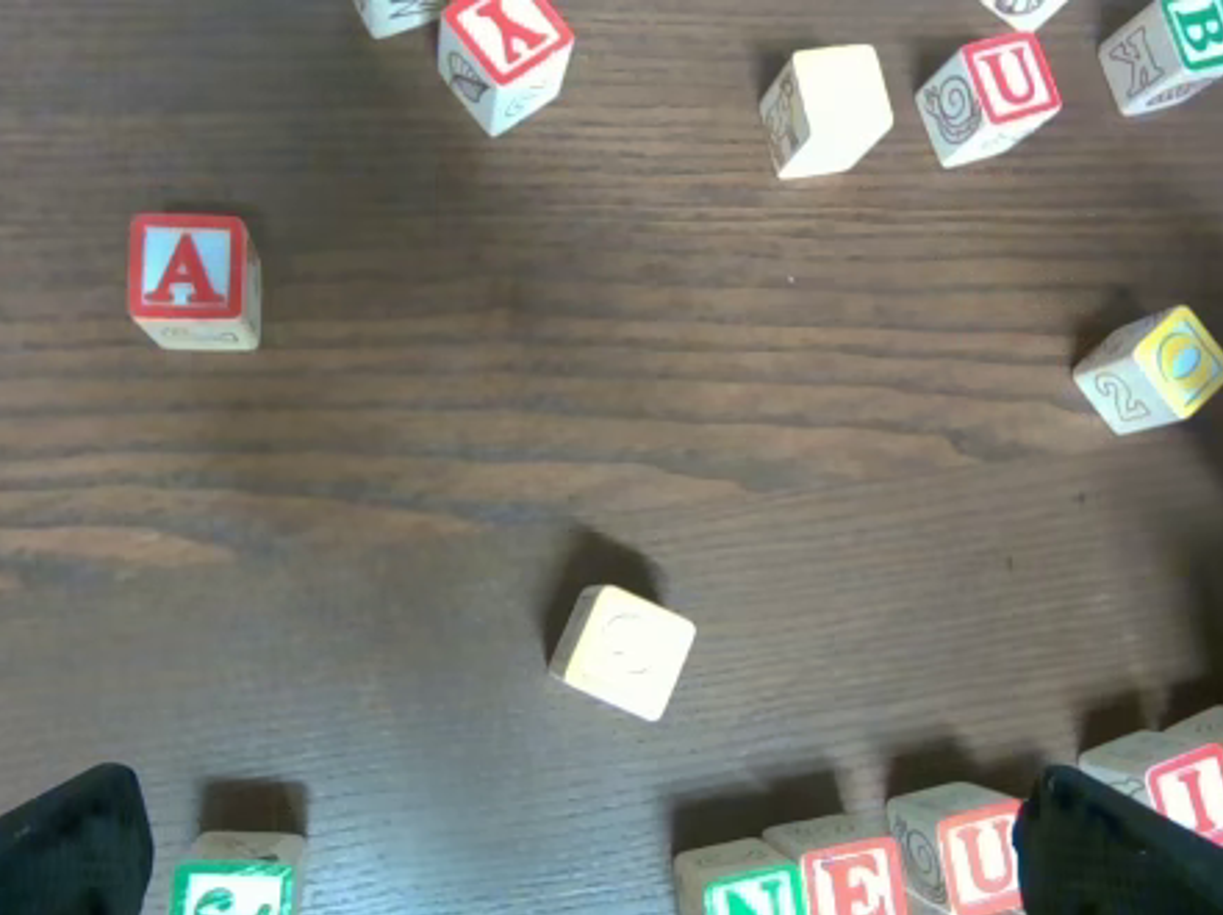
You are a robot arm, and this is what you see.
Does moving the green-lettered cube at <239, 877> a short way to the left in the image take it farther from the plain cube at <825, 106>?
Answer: Yes
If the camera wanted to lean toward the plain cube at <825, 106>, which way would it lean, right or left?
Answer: Right
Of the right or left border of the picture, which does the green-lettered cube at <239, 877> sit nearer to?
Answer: Left
